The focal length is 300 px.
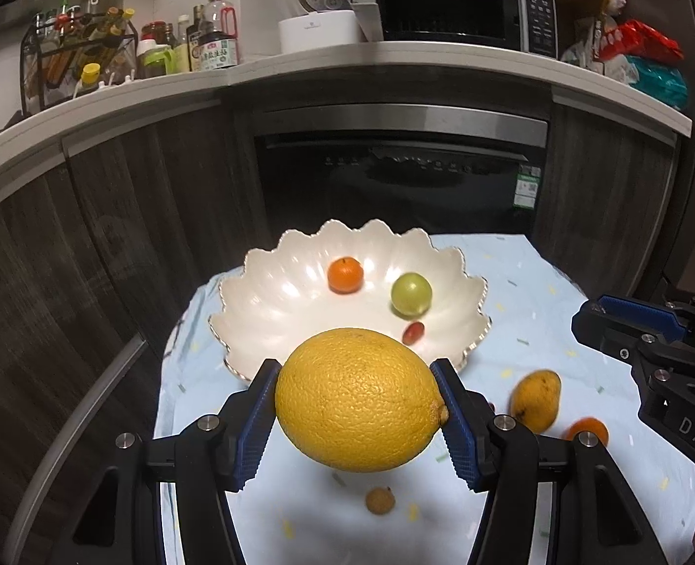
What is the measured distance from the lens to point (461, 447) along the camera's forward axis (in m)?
0.07

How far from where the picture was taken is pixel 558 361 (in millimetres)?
270

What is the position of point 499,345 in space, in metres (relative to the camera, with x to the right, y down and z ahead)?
(0.171, 0.070, 0.306)

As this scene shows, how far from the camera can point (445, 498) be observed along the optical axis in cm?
18.3

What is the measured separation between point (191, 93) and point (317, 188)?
33.1cm

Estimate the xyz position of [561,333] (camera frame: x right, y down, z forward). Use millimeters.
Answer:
(263, 62, 301)

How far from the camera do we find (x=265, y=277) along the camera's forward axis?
363mm

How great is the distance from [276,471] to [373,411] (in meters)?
0.19

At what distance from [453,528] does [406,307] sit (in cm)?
23.3

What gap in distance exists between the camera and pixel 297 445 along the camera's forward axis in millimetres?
90

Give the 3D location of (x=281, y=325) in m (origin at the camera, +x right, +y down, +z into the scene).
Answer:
(-0.077, 0.050, 0.344)

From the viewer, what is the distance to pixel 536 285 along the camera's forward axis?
37.4cm

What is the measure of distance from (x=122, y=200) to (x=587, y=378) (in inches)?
26.04

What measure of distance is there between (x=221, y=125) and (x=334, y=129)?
9.52 inches

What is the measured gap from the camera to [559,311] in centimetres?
32.7

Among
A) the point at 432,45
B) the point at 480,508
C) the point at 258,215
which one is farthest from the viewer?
the point at 258,215

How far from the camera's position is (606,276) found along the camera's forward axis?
0.50 meters

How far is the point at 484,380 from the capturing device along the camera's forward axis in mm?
271

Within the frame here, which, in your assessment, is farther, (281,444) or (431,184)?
(431,184)

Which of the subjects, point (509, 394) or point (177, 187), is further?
point (177, 187)

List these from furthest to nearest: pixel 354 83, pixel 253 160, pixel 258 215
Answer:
pixel 258 215
pixel 253 160
pixel 354 83

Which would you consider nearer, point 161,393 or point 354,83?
point 161,393

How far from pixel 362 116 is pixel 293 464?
1.765ft
